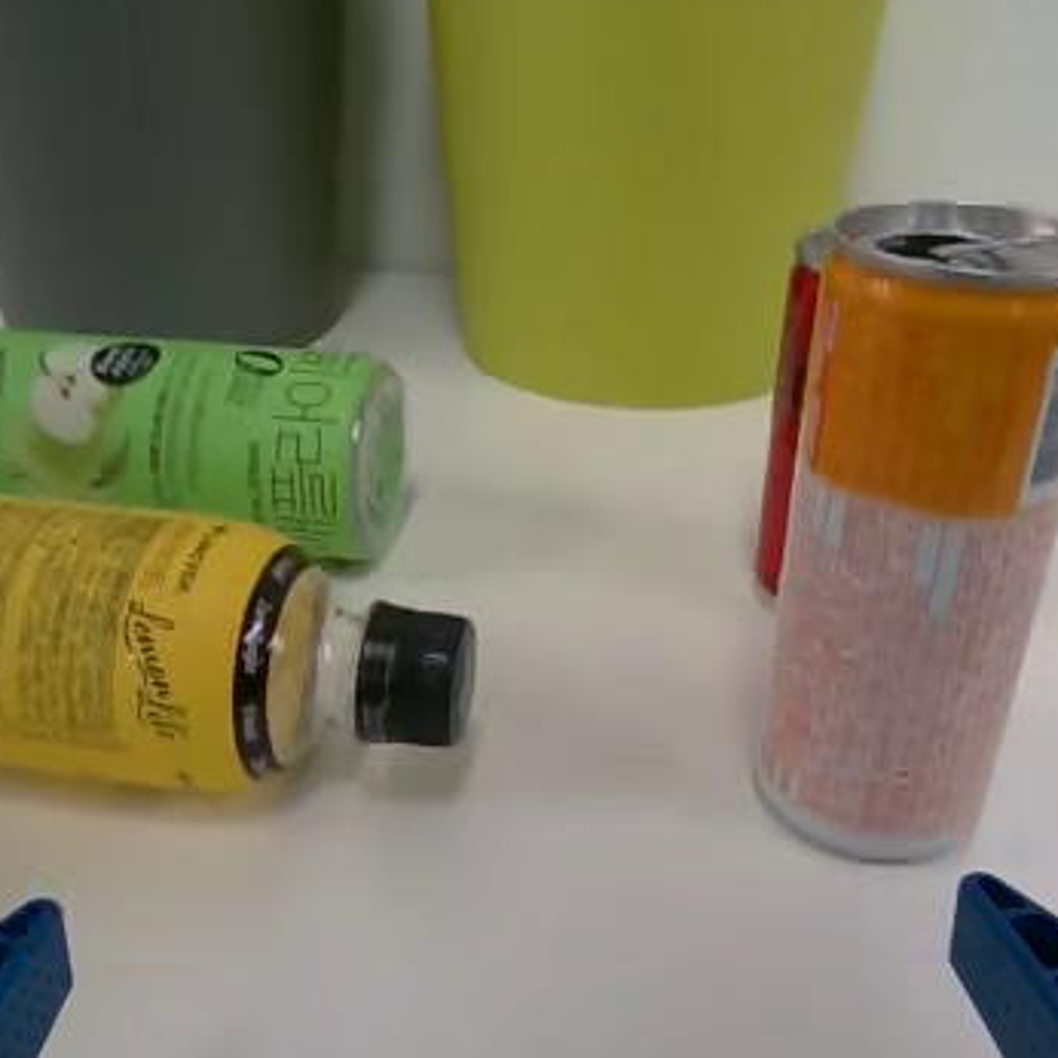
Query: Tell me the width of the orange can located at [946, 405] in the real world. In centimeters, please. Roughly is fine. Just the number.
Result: 5
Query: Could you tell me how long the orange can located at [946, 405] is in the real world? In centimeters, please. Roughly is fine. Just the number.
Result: 14
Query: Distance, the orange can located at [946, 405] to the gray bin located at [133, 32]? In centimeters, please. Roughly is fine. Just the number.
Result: 36
